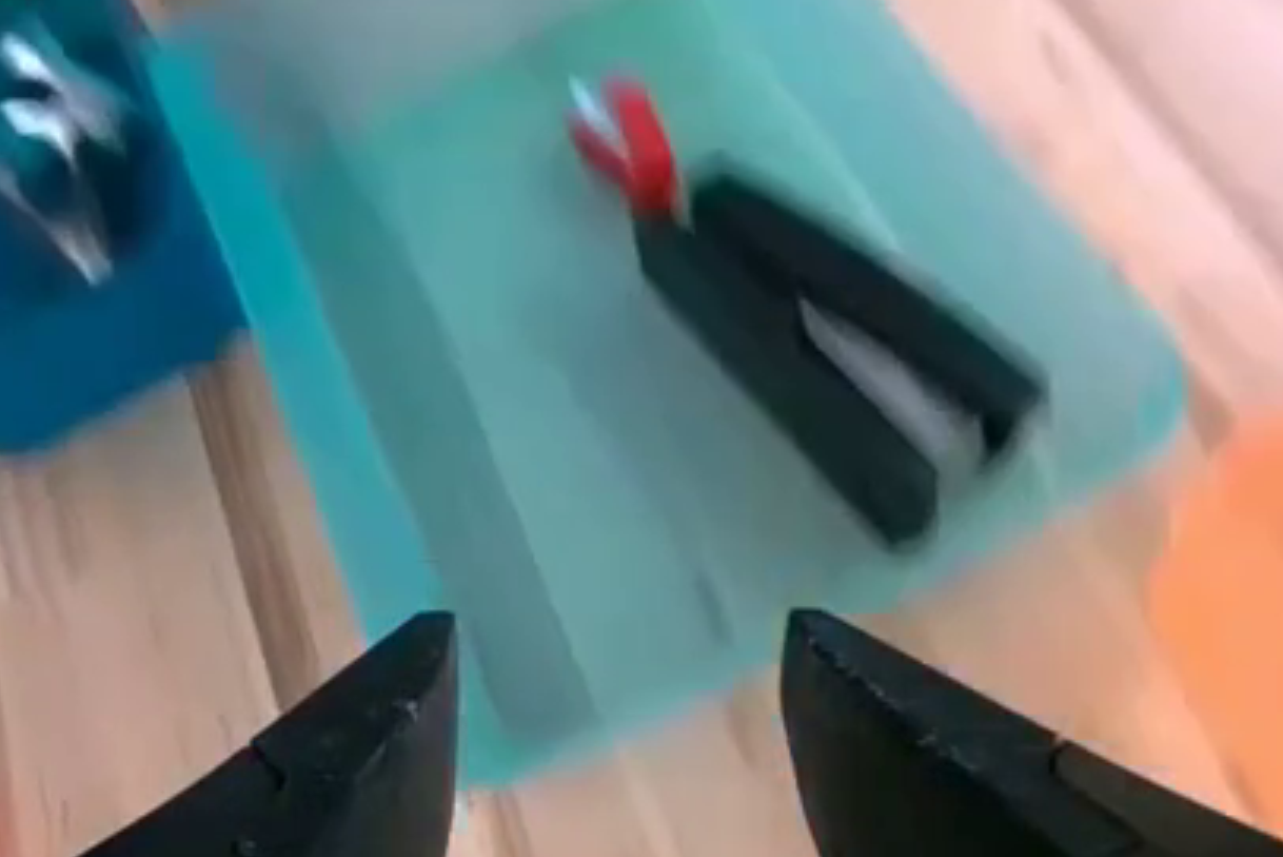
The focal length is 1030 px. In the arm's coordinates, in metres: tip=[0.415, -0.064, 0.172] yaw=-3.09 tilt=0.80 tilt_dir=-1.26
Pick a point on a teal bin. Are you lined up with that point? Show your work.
Teal bin: at (564, 491)
Spot straight below the gripper: (753, 807)
Gap right in the picture ≈ -0.048 m
Gap up in the picture ≈ 0.092 m
Picture right, in the arm's axes = (cos(yaw), sin(yaw)) = (cos(-3.09), sin(-3.09)) = (-0.999, -0.052)
Picture up, in the arm's axes = (-sin(yaw), cos(yaw)) = (0.052, -0.999)
Move = gap right · picture right + gap up · picture up = -0.048 · (-0.999, -0.052) + 0.092 · (0.052, -0.999) = (0.053, -0.089) m
Target = tip + move = (0.415, -0.064) + (0.053, -0.089) = (0.468, -0.153) m
Distance to move = √(0.053² + (-0.089)²) = 0.104 m
Lined up (within 0.02 m)? 0.104 ≥ 0.02, so no
